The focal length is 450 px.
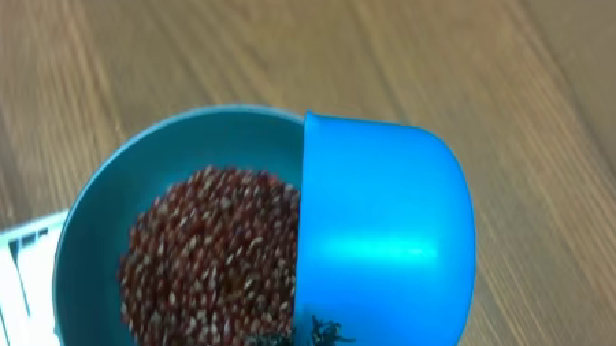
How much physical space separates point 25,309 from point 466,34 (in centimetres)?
39.7

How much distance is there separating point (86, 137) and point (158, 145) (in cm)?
11.7

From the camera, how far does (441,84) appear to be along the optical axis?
379mm

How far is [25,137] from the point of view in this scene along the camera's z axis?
1.005ft

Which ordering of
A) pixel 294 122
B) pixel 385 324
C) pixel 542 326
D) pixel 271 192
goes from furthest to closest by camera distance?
pixel 542 326, pixel 271 192, pixel 294 122, pixel 385 324

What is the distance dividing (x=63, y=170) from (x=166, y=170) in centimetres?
10.6

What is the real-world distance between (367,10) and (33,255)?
0.314 metres

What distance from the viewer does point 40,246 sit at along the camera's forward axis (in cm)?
27.2

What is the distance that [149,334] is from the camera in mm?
236

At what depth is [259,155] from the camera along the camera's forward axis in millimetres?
260

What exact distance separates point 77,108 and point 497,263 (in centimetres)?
33.3

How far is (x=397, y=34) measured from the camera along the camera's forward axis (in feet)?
1.268

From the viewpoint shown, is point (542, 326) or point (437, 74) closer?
point (542, 326)

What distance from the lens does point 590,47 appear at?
0.379m

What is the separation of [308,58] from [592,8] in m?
0.239

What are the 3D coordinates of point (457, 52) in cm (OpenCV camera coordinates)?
(13.1, -10.5, 39.2)

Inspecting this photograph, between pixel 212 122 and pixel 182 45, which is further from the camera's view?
pixel 182 45

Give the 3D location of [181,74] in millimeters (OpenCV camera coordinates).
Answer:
(-95, -74, 339)

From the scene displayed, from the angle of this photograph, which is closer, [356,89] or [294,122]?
[294,122]

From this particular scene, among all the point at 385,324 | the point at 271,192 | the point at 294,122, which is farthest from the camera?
the point at 271,192

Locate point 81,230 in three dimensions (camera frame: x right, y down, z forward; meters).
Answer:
(-0.108, 0.027, 0.209)

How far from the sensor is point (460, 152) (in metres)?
0.363

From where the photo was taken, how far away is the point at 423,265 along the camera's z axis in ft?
0.318
